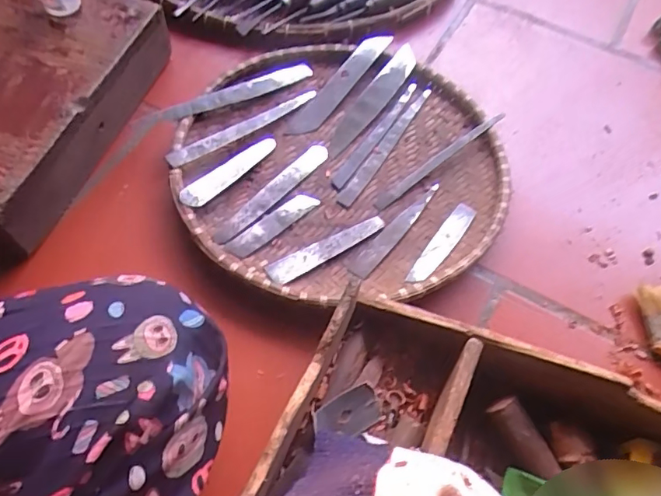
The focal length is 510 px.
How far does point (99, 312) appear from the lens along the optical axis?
307 mm

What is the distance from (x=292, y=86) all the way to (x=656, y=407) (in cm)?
46.6

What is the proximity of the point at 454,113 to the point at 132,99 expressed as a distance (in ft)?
1.147

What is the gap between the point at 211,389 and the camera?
0.321m

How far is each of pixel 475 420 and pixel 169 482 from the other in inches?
8.58

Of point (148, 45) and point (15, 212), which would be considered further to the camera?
point (148, 45)

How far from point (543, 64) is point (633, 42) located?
0.460 ft

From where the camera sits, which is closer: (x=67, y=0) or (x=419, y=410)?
(x=419, y=410)

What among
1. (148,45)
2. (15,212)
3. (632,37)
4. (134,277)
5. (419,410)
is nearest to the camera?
(134,277)

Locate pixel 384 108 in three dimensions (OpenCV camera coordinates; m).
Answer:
(0.061, -0.158, 0.576)

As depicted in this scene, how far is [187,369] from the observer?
303 millimetres

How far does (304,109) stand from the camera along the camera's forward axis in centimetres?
58.0

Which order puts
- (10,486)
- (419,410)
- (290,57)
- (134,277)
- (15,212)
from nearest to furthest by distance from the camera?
(10,486)
(134,277)
(419,410)
(15,212)
(290,57)

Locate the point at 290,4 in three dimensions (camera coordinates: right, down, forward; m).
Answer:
(-0.048, -0.293, 0.613)

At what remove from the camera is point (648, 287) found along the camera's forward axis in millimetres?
479

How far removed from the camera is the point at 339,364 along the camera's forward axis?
386 millimetres

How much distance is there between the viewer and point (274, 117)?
0.566m

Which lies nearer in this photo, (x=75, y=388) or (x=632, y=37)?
(x=75, y=388)

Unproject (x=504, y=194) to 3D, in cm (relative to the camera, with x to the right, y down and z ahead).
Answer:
(17.2, -5.3, 50.3)

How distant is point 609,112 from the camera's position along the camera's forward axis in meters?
0.599

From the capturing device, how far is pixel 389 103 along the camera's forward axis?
22.79 inches

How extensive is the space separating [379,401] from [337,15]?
471mm

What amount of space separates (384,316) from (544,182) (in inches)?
10.67
